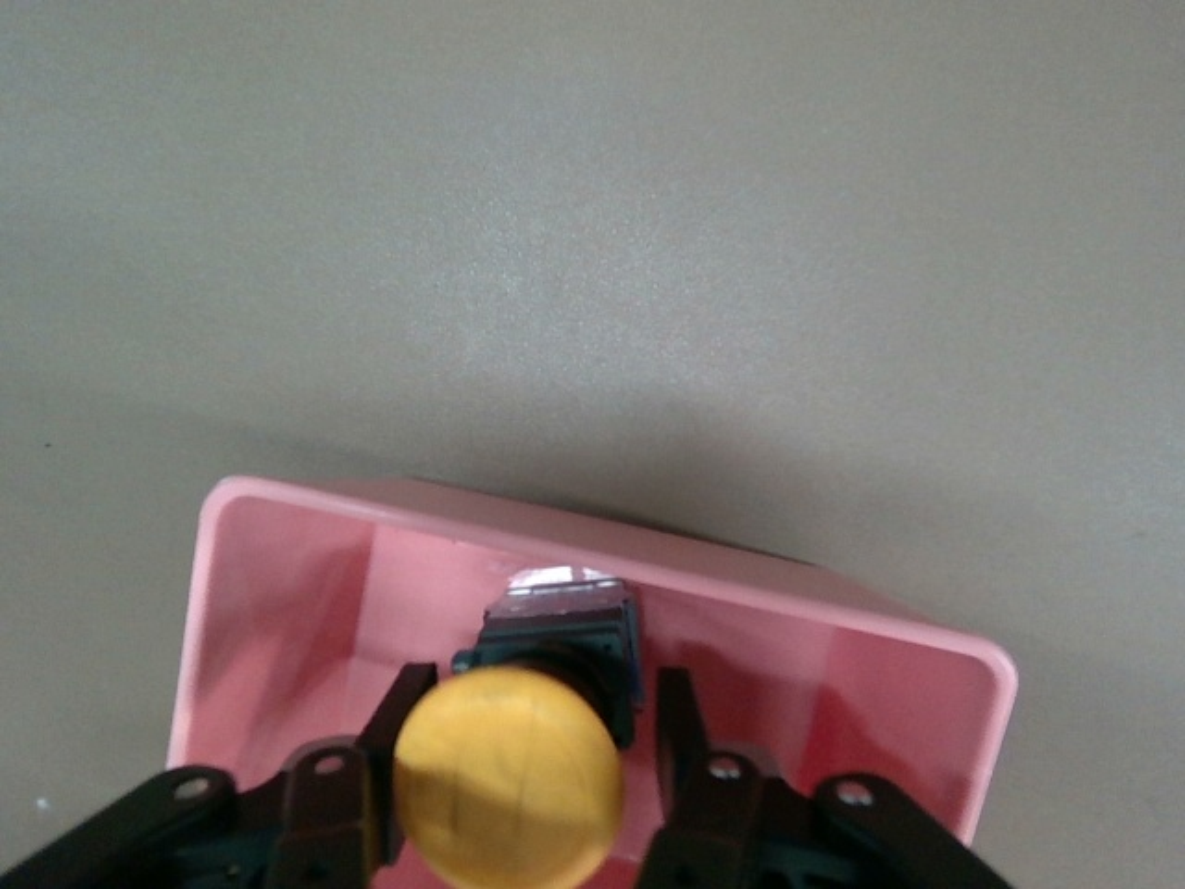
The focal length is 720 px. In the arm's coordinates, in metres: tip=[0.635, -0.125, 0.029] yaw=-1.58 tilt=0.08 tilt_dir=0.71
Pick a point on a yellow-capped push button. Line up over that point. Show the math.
Yellow-capped push button: at (508, 773)
Spot straight below the gripper: (549, 708)
Error right in the image: about -0.001 m
Error up in the image: about 0.011 m, after correcting for the viewing angle (in raw pixels, the point is below the landing spot)
Image right, in the arm's axes = (cos(yaw), sin(yaw)) = (cos(-1.58), sin(-1.58)) = (-0.009, -1.000)
Image up, in the arm's axes = (-sin(yaw), cos(yaw)) = (1.000, -0.009)
Move = error right * image right + error up * image up = -0.001 * (-0.009, -1.000) + 0.011 * (1.000, -0.009) = (0.011, 0.001) m
Goal = tip + move = (0.635, -0.125) + (0.011, 0.001) = (0.646, -0.124) m
Length of the move = sqrt(0.011^2 + 0.001^2) = 0.011 m
Already lined up (within 0.02 m)? 0.011 < 0.02, so yes
